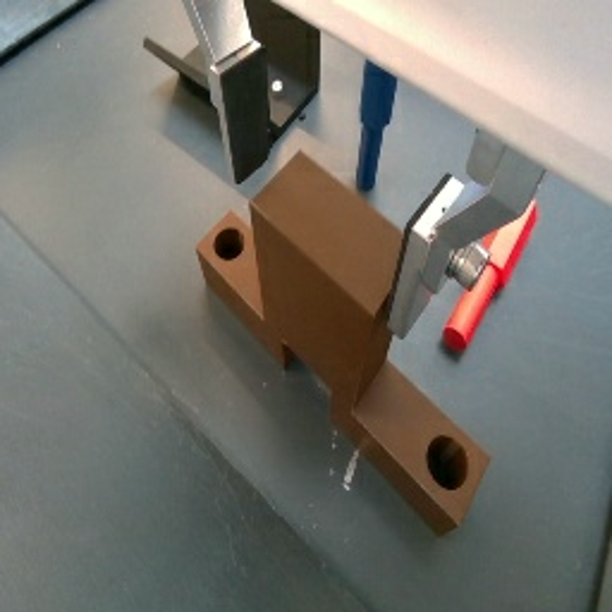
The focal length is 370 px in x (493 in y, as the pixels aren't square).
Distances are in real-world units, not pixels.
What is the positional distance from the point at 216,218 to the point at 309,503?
163 mm

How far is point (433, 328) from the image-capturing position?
235mm

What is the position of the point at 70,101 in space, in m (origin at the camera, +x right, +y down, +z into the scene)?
(-0.206, -0.138, 0.333)

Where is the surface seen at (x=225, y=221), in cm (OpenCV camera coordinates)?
(-4.6, -4.0, 23.3)

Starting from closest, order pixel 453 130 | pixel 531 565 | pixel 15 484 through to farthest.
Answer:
pixel 15 484, pixel 531 565, pixel 453 130

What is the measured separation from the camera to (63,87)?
342 mm

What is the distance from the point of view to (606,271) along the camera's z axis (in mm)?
250

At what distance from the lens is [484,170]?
0.092 metres

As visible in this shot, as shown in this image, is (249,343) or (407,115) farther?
(407,115)

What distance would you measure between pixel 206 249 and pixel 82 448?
103 millimetres

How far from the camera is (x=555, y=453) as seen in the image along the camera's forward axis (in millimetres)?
203

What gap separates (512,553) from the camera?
0.184 metres

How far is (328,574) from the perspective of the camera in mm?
171

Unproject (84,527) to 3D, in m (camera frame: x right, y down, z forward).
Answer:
(-0.081, 0.062, 0.139)

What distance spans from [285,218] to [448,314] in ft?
0.470

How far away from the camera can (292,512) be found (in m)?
0.194

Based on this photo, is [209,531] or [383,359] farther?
[383,359]

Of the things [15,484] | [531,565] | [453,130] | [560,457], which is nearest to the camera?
[15,484]

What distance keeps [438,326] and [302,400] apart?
9.4 centimetres

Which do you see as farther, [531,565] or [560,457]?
[560,457]

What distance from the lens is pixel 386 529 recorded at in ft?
0.624

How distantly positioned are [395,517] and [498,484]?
0.190 ft

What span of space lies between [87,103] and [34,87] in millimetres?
59
